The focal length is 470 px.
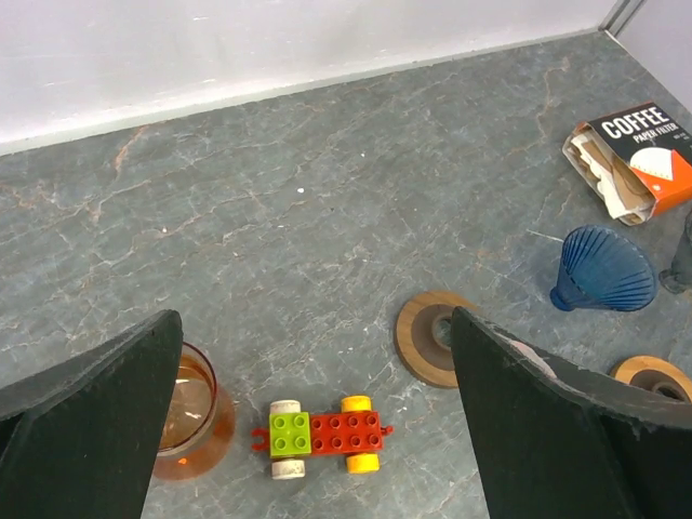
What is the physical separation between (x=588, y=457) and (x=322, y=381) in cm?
38.0

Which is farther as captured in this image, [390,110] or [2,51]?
[390,110]

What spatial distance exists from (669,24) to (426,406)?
0.76 meters

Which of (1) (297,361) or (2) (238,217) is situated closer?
(1) (297,361)

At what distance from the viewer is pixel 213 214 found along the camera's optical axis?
50.3 cm

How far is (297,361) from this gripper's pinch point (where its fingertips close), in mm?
308

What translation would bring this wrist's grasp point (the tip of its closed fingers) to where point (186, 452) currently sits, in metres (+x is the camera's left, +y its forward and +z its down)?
(0.097, 0.159, 0.111)

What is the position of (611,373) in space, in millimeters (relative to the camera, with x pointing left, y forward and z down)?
(-274, 497, 118)

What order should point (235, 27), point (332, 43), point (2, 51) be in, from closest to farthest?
point (2, 51)
point (235, 27)
point (332, 43)

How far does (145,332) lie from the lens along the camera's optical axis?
0.12 m

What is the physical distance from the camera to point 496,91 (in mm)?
689

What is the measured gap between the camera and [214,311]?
0.45 meters

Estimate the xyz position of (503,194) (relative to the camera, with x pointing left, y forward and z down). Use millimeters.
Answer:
(-195, 595, -82)

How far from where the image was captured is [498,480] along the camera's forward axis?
11.1 cm

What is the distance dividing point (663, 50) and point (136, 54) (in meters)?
0.82

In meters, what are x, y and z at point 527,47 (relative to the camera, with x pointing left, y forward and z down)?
(-0.286, 0.756, -0.337)

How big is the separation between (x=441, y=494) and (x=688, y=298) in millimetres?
391

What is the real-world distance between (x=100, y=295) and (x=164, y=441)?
0.21 meters

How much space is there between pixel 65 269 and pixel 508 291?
0.46 metres

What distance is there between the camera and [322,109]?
609 millimetres

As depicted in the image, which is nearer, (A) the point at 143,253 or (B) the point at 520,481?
(B) the point at 520,481

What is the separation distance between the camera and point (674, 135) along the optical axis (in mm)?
619

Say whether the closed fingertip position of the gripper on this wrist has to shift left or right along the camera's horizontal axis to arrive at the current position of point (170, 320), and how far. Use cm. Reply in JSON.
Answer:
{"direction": "left", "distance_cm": 4.1}

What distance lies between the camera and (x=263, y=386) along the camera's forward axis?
428mm

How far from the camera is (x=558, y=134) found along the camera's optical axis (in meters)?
0.67

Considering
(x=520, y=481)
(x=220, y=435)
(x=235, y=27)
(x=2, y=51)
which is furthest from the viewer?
(x=235, y=27)

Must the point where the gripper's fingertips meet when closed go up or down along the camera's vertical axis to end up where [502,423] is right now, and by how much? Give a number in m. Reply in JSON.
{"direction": "down", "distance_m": 0.018}
